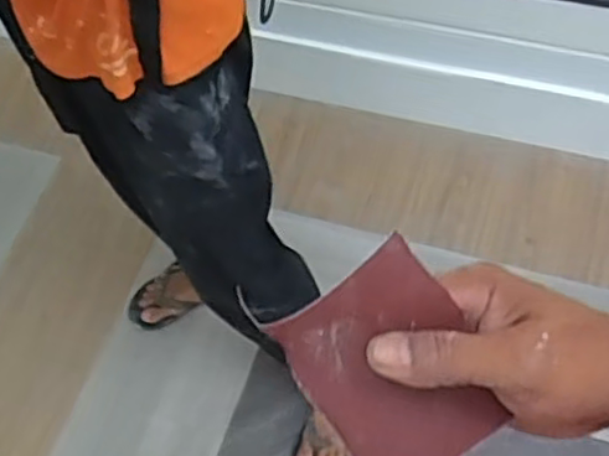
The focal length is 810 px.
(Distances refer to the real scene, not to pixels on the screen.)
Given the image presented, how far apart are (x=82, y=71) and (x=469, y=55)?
0.995m

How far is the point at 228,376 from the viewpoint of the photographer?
5.228 feet

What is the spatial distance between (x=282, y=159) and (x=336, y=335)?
165.4cm

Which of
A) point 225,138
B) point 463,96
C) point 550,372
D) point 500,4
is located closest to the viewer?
point 550,372

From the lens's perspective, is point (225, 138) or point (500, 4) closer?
point (225, 138)

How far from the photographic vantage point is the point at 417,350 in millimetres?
342

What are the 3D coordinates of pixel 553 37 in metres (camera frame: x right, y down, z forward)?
(0.479, -0.366, 1.577)

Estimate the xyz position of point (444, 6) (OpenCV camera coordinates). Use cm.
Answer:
(27.5, -43.5, 160.5)

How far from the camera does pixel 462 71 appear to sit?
5.621ft

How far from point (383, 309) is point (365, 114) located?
158.2 centimetres

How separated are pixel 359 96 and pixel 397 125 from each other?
11.9cm

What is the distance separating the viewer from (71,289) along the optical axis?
1.663 m

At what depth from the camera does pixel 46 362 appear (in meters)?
1.602

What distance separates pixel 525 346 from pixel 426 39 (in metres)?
1.429

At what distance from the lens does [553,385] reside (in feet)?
1.078

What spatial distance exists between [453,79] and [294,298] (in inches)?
31.18

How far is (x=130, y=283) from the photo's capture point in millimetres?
1696

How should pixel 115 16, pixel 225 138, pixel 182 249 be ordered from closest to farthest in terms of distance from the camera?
pixel 115 16 < pixel 225 138 < pixel 182 249

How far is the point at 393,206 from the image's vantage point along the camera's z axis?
1737 mm

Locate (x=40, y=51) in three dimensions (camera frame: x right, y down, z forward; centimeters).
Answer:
(-29.8, -19.9, 90.5)

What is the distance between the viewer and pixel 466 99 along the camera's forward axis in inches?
69.77

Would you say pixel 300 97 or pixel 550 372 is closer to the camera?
pixel 550 372
